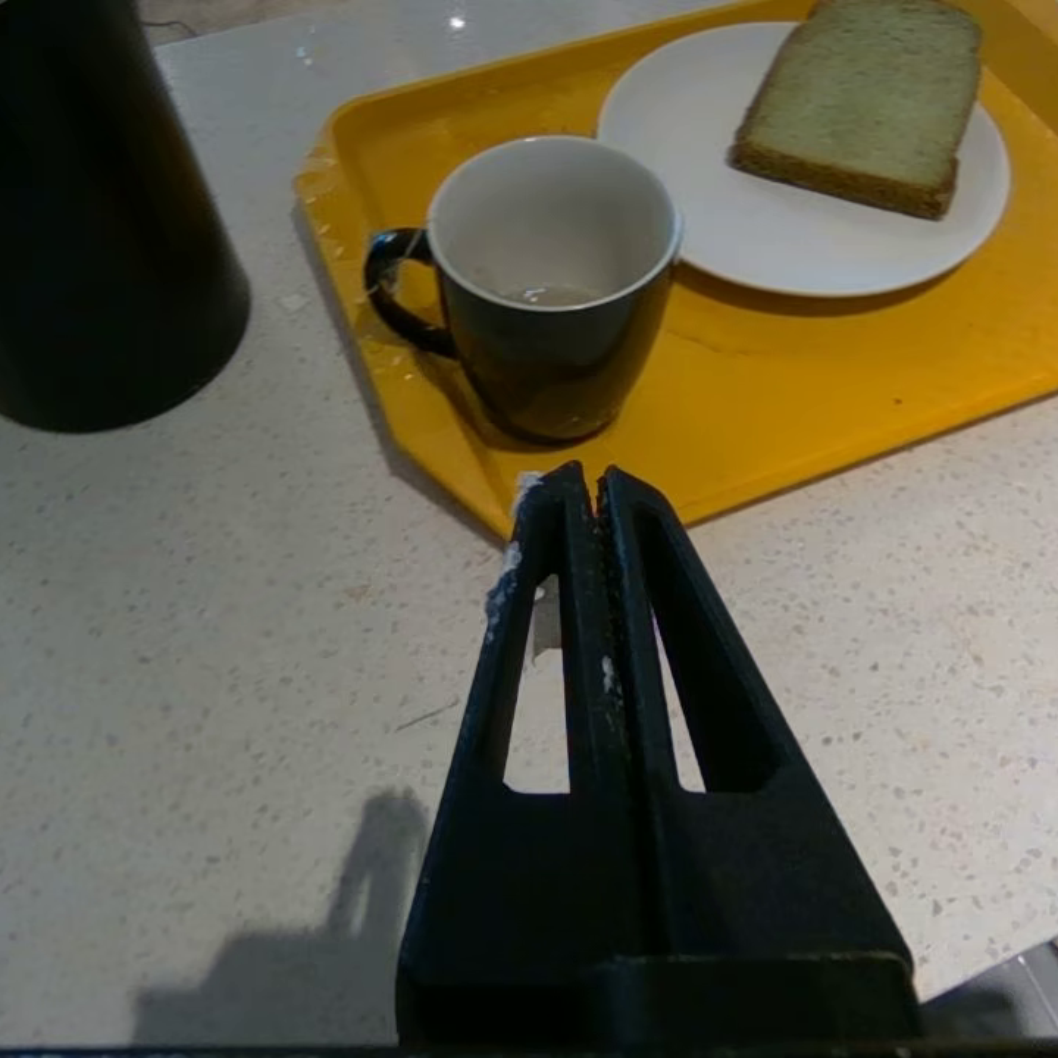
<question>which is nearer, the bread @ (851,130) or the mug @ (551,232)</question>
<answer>The mug</answer>
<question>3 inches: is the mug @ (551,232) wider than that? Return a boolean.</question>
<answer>True</answer>
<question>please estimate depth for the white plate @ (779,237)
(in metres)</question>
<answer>0.464 metres</answer>
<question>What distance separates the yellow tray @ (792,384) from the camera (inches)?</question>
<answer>16.9 inches</answer>
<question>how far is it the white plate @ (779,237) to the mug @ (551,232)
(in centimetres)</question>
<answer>14.1 centimetres</answer>
